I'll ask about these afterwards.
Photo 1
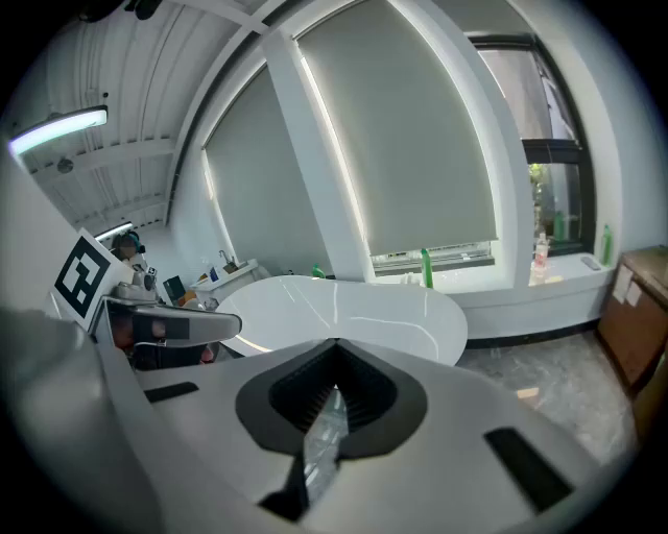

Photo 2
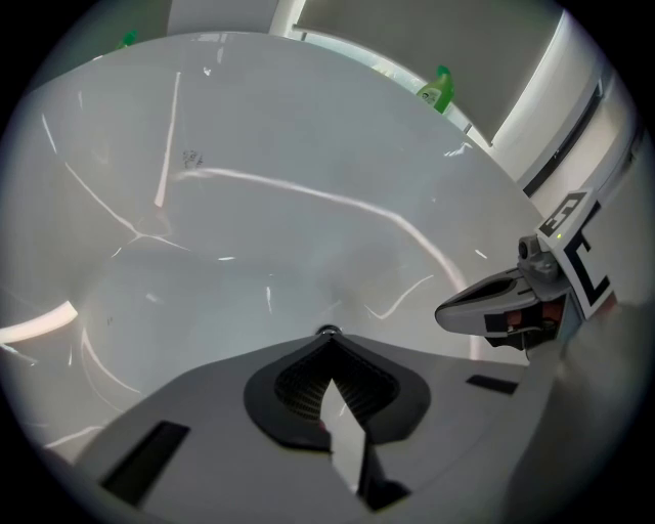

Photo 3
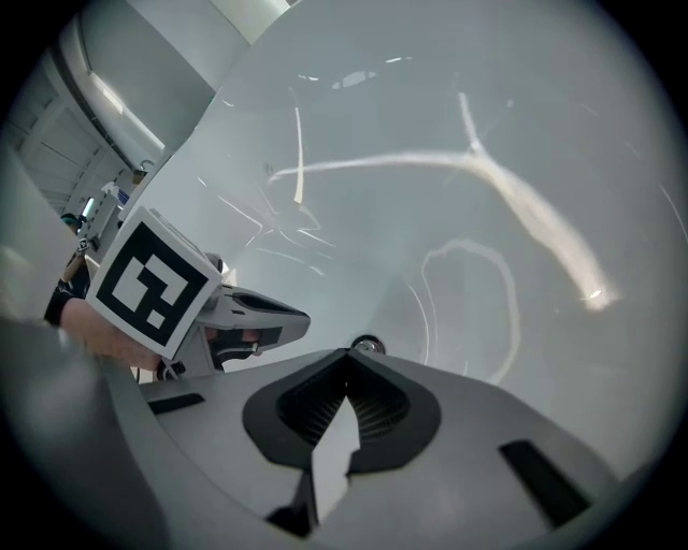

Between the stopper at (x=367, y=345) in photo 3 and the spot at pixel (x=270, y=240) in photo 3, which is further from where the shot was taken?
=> The spot at pixel (x=270, y=240) in photo 3
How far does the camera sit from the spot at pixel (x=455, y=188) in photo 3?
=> 12.5cm
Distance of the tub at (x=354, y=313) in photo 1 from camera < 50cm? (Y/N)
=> N
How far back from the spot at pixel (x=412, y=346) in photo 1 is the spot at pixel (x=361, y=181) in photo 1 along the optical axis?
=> 15.3cm
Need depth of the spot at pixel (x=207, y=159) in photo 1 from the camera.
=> 153.2cm
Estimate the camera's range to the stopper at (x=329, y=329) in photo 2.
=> 32.7cm
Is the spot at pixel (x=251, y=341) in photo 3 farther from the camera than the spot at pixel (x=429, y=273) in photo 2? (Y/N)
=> N
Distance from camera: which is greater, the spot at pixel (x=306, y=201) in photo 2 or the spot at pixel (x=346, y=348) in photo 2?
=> The spot at pixel (x=306, y=201) in photo 2
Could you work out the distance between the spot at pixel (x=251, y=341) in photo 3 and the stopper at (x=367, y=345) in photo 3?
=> 20.0cm
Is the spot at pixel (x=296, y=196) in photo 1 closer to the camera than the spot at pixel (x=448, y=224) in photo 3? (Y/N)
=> N
